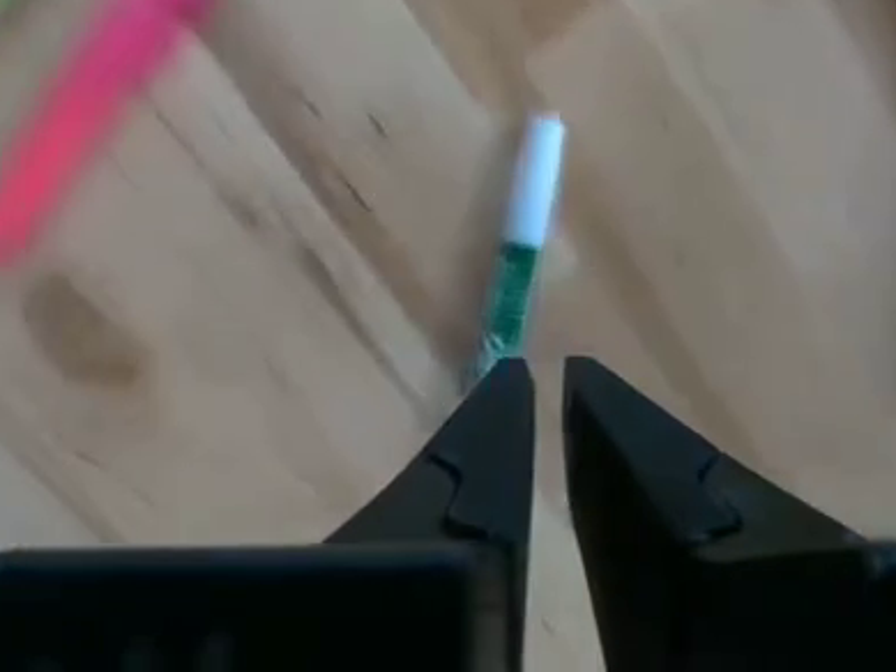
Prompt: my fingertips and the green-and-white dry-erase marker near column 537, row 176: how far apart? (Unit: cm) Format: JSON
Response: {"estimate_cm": 7.6}

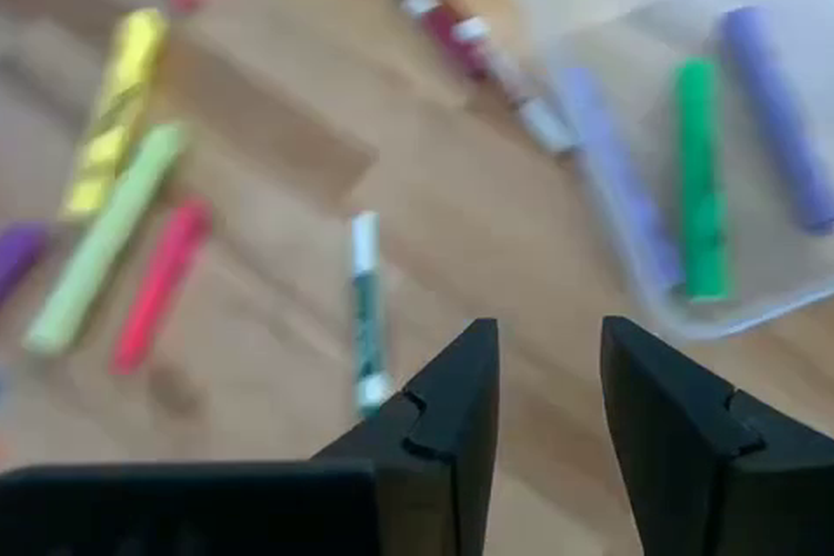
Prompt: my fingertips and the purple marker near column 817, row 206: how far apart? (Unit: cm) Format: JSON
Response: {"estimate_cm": 20.0}

